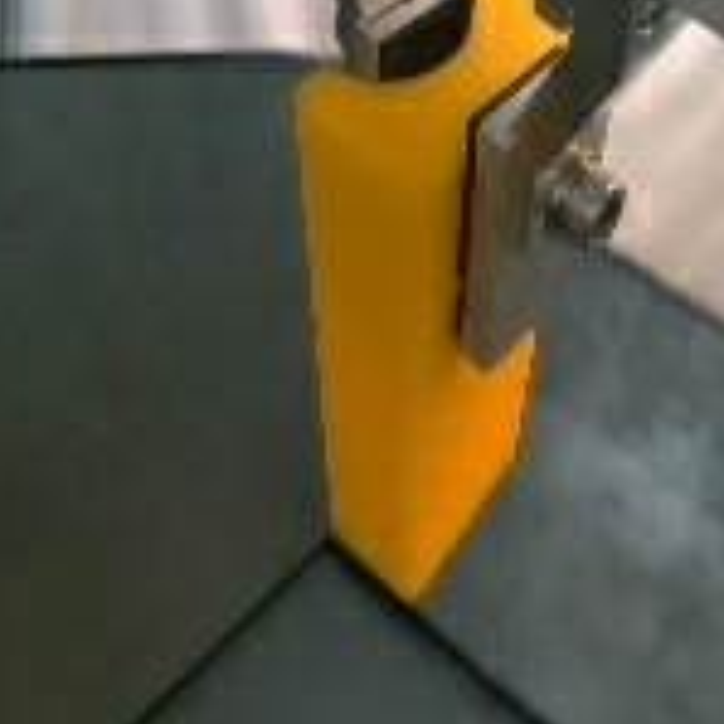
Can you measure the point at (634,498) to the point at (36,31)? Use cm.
67.5

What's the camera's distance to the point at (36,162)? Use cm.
32.4

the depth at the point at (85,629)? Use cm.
30.6

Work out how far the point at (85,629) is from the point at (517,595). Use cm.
21.7

